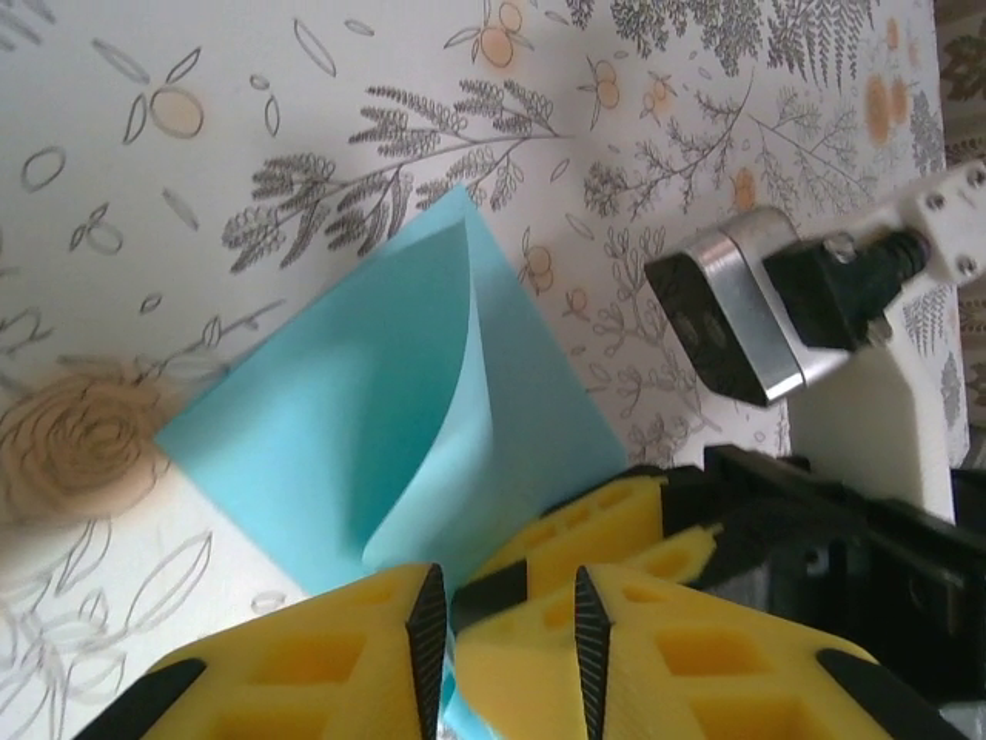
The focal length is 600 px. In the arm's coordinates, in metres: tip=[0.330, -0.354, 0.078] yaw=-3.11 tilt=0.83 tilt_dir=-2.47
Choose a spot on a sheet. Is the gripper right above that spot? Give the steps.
Sheet: at (339, 417)
Going straight down, the gripper lands at: (337, 522)
Gap right in the picture ≈ 0.001 m
Gap up in the picture ≈ 0.025 m
Picture right, in the arm's axes = (cos(yaw), sin(yaw)) = (cos(-3.11), sin(-3.11)) = (-1.000, -0.032)
Picture up, in the arm's axes = (-sin(yaw), cos(yaw)) = (0.032, -1.000)
Move = gap right × picture right + gap up × picture up = 0.001 × (-1.000, -0.032) + 0.025 × (0.032, -1.000) = (0.000, -0.025) m
Goal = tip + move = (0.330, -0.354) + (0.000, -0.025) = (0.330, -0.379) m
Distance to move = √(0.000² + (-0.025)²) = 0.025 m
Lined up (within 0.02 m)? 0.025 ≥ 0.02, so no
